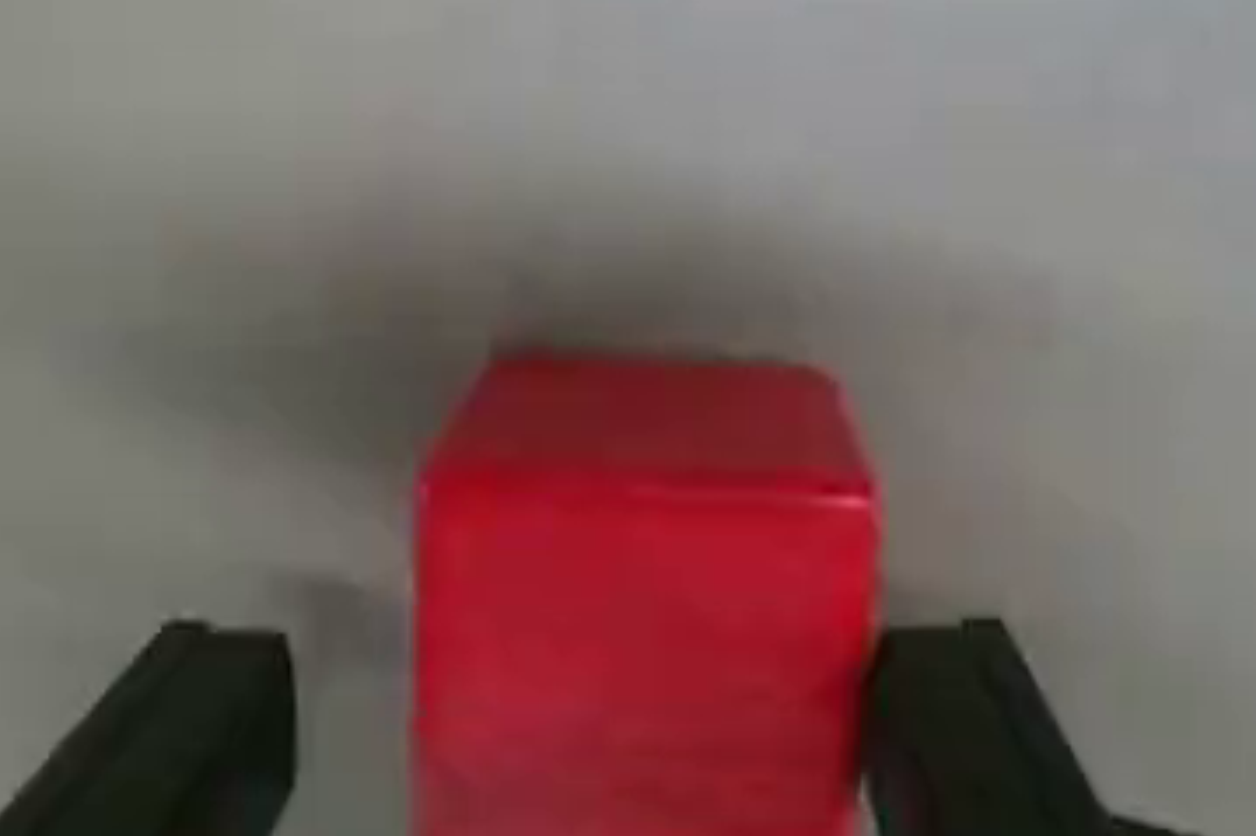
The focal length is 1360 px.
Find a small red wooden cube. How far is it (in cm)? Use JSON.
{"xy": [645, 617], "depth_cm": 13.5}
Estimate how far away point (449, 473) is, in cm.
13.6
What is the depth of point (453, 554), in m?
0.134
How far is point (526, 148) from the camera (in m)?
0.182
